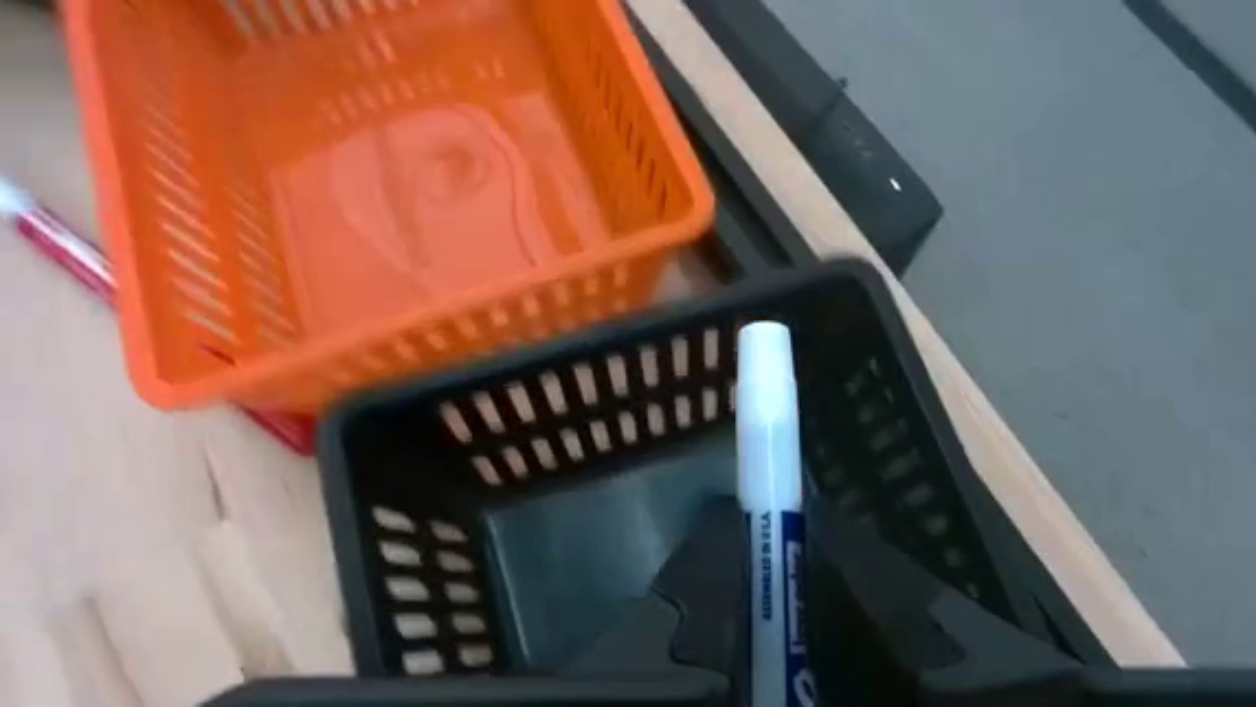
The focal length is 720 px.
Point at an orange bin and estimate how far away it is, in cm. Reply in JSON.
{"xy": [405, 194], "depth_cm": 20.4}
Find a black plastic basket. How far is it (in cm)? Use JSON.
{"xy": [521, 470], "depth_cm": 17.7}
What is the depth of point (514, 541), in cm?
17.3
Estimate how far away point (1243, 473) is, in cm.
109.5
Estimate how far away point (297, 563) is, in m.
0.171
